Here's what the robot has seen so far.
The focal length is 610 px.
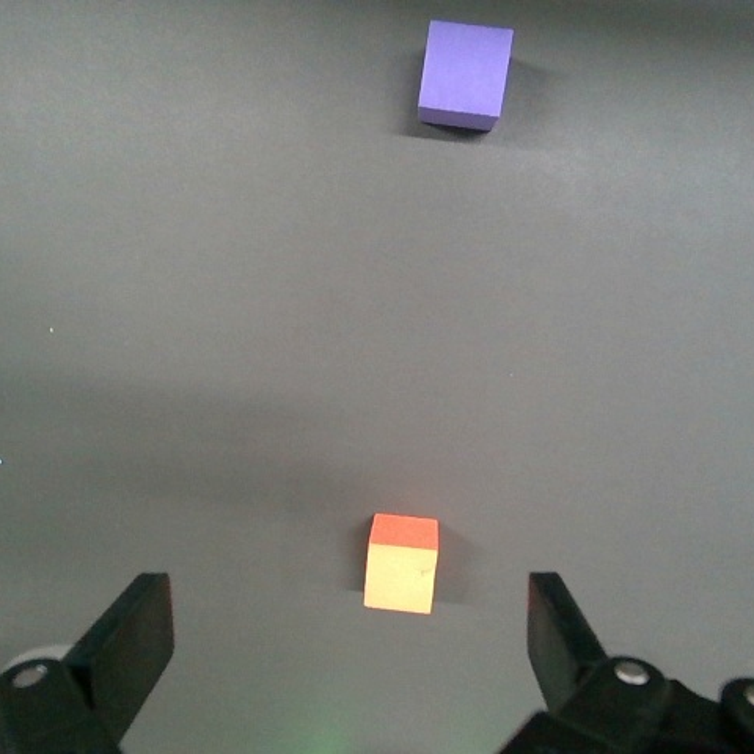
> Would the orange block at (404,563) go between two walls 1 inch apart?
no
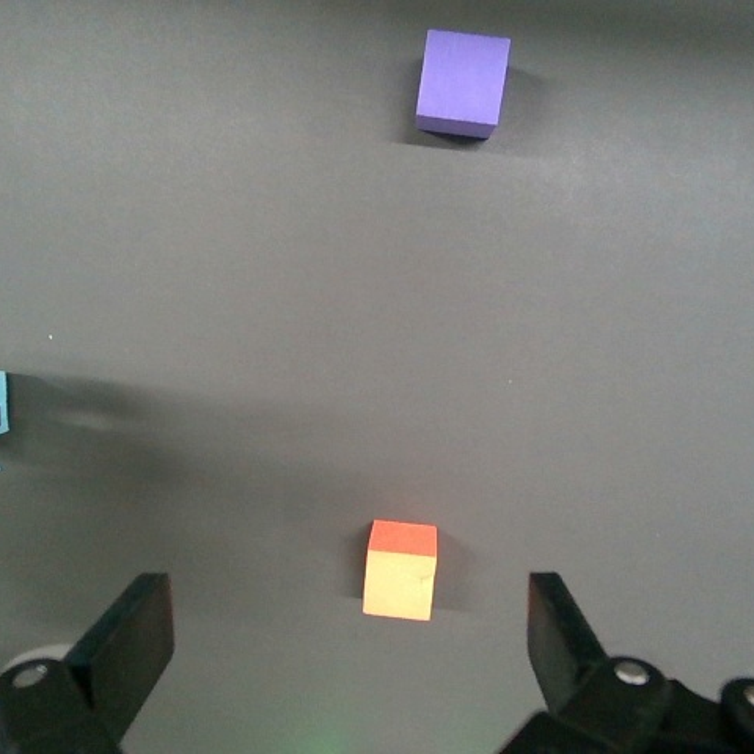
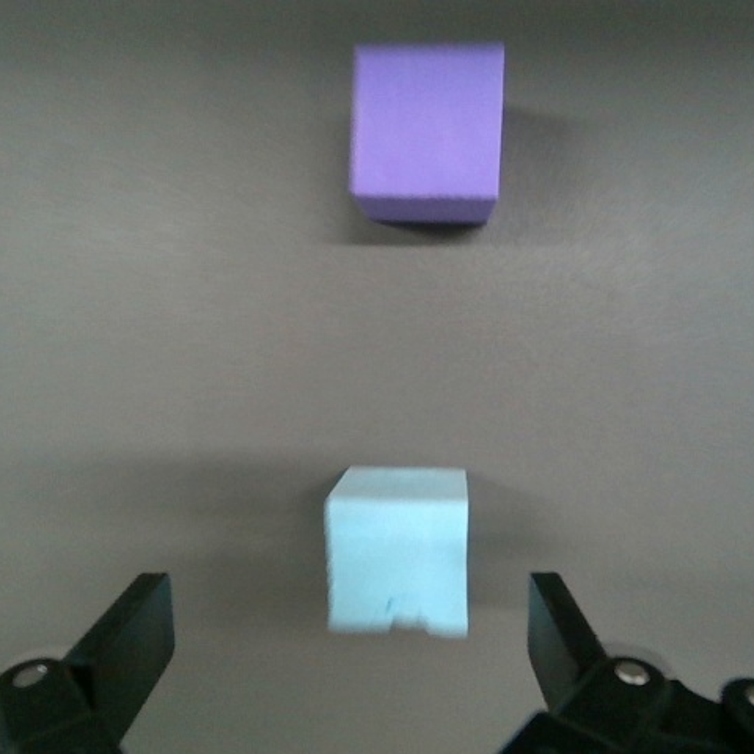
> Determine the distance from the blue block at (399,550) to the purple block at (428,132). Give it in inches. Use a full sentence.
Taking depth into account, the blue block at (399,550) and the purple block at (428,132) are 6.7 inches apart.
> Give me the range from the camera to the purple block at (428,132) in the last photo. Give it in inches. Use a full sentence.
The purple block at (428,132) in the last photo has a depth from the camera of 9.8 inches.
